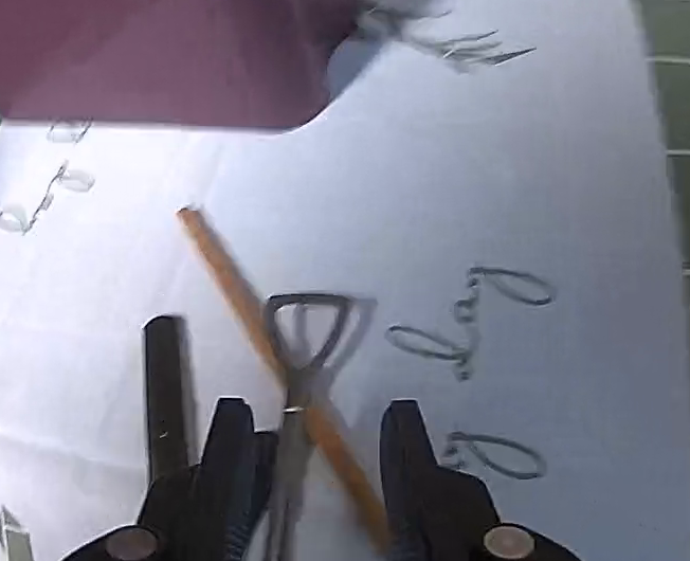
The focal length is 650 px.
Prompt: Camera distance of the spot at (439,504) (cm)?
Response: 9.1

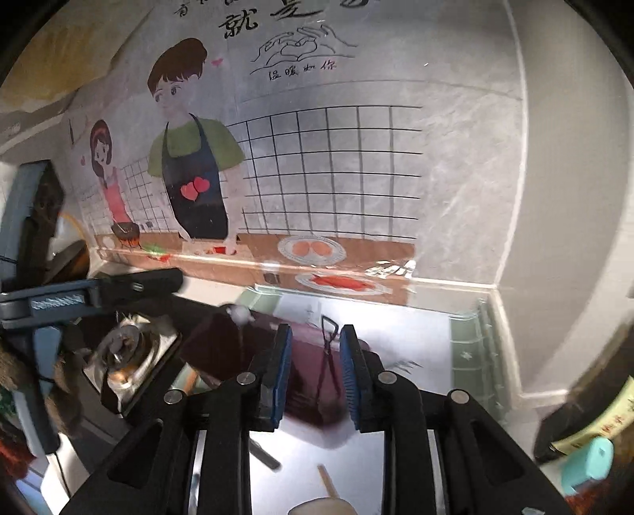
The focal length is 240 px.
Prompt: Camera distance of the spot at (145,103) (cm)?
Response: 31.8

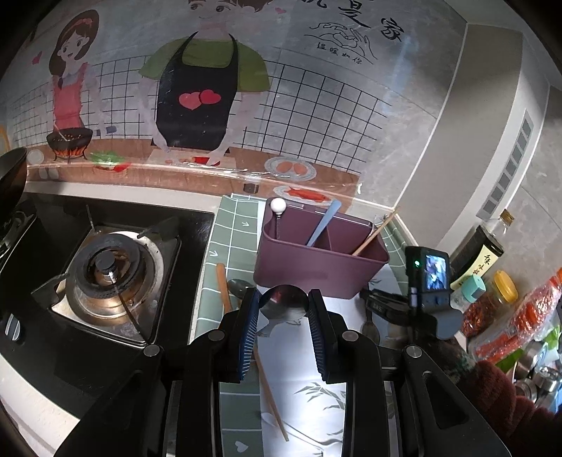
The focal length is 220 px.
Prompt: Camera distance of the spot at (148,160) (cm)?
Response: 40.6

